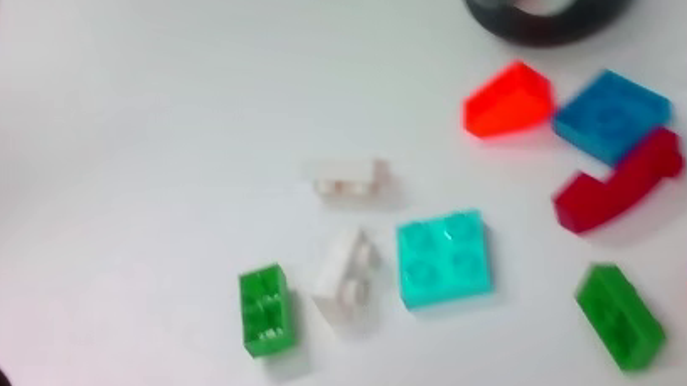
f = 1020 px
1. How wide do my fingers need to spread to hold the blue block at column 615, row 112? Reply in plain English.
roughly 3.4 centimetres
